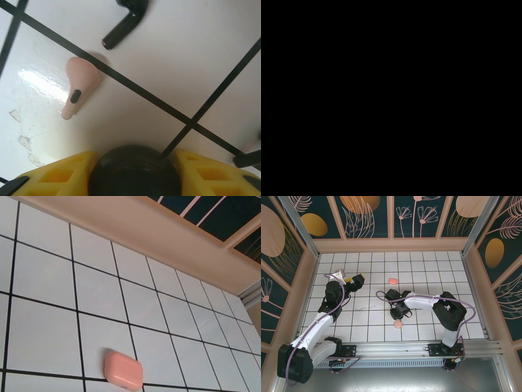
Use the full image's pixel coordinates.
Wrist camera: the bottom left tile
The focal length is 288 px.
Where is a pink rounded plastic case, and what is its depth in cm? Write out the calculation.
Location: (123, 369)
Edges: (118, 385), (129, 357)
Apparent span = √((129 - 118)² + (385 - 357)²) = 30 px
Actual span ≈ 4.2 cm
Depth = focal length · actual span / apparent span = 288 · 4.2 / 30 = 40.3 cm
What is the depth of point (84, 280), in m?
0.48
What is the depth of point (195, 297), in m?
0.69
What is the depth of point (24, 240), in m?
0.45
